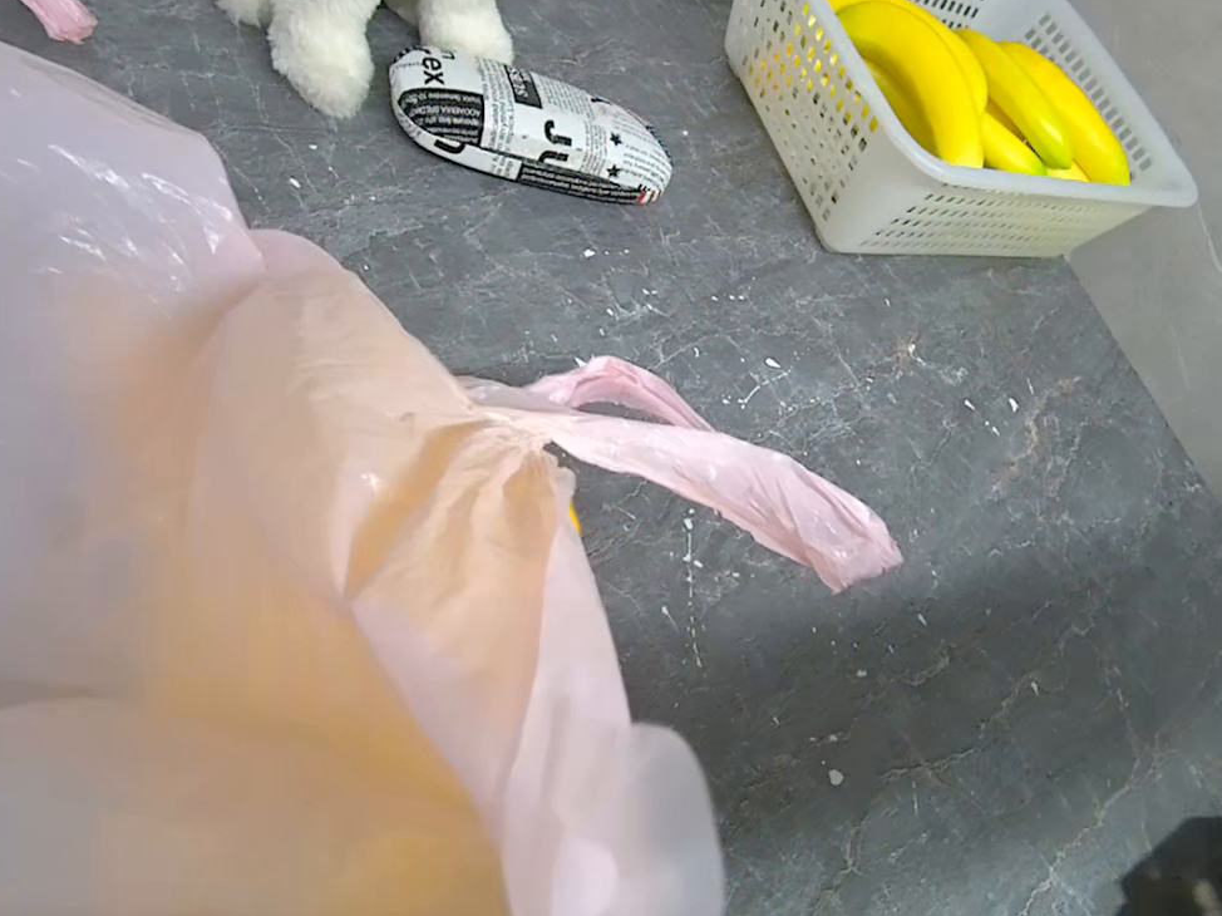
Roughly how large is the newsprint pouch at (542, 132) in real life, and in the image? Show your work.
Physical size ≈ 15.7 cm
Edges: (389, 86), (670, 171)
Size in the image = √((670 − 389)² + (171 − 86)²) = 294 px
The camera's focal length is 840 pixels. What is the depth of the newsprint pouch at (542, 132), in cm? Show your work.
Depth = focal length × physical size / size in the image = 840 × 15.7 / 294 = 44.9 cm
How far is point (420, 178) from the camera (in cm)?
44.4
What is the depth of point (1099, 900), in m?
0.427
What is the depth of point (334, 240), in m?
0.401
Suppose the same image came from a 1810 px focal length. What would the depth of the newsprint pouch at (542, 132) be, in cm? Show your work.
Depth = focal length × physical size / size in the image = 1810 × 15.7 / 294 = 96.7 cm
